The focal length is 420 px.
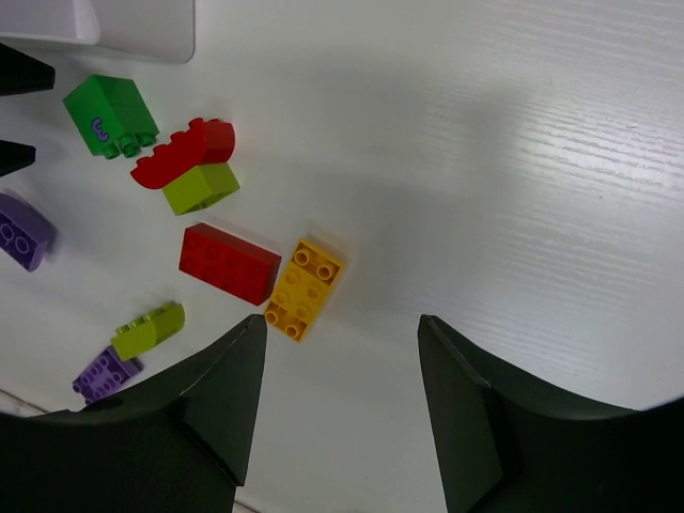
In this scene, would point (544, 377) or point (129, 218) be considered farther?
point (129, 218)

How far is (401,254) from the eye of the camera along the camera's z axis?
0.831ft

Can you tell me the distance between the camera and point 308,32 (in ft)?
0.764

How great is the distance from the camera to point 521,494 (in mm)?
67

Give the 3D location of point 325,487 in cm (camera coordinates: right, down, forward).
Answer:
(-1.9, 17.6, 32.4)

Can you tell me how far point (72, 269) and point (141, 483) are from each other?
34.5 cm

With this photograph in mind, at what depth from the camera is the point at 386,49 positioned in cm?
22.3

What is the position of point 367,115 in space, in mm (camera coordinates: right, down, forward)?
(10, -82, 236)

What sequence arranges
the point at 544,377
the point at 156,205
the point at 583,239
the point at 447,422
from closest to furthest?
the point at 447,422
the point at 583,239
the point at 544,377
the point at 156,205

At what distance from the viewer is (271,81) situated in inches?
9.72

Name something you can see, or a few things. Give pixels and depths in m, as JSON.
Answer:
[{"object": "yellow lego", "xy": [304, 289], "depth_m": 0.258}, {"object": "red lego", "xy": [228, 264], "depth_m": 0.270}]

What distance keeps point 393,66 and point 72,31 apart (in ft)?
0.515

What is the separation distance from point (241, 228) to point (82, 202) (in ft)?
0.450

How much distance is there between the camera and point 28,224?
1.048 ft

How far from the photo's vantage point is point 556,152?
21.3 centimetres

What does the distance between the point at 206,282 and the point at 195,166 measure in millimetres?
77

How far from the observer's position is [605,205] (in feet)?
0.697

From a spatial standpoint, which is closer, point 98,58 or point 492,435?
point 492,435
